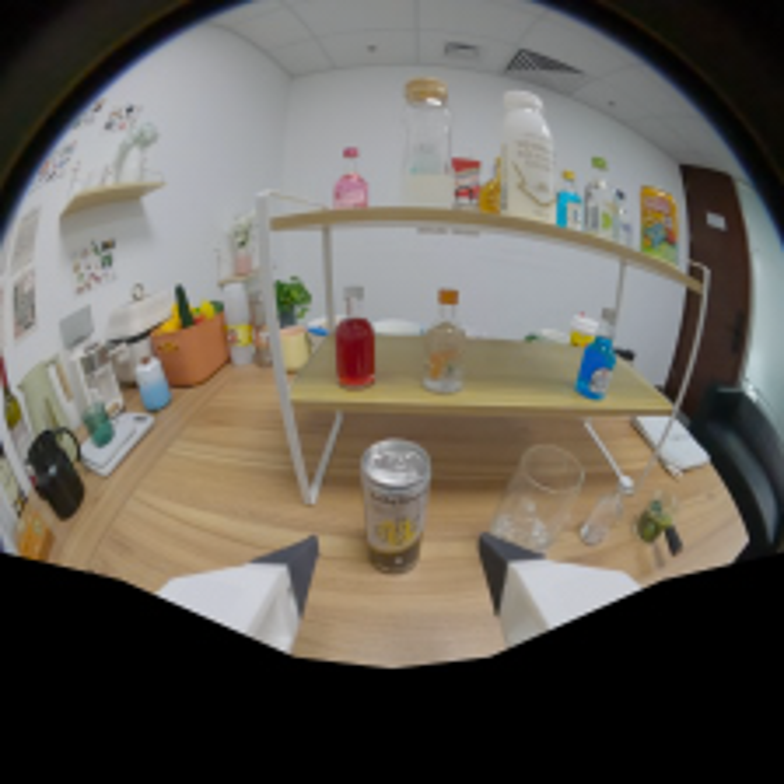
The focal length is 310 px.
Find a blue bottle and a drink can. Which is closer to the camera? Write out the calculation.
Blue bottle: pixel (596, 365), depth ≈ 26.8 cm
Drink can: pixel (397, 505), depth ≈ 21.7 cm
Comparison: 21.7 < 26.8
Closer: drink can
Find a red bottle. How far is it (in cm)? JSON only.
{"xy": [355, 341], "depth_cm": 27.7}
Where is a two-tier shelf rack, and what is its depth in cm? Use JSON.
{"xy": [509, 372], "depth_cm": 34.1}
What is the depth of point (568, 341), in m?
0.686
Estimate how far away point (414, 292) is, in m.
2.006
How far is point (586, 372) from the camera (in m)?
0.281
